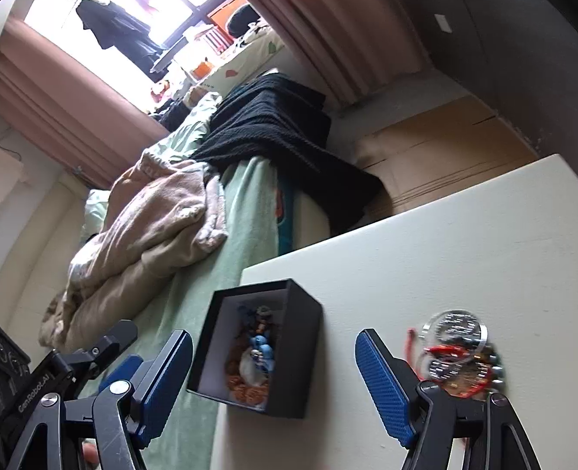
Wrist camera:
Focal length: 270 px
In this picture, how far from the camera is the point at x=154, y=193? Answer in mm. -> 513 millimeters.
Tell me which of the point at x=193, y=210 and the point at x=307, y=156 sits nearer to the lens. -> The point at x=193, y=210.
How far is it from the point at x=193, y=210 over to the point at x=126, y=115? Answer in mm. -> 1520 millimeters.
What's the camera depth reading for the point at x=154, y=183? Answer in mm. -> 572 millimeters.
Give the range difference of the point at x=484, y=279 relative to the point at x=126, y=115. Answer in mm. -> -1248 millimeters.
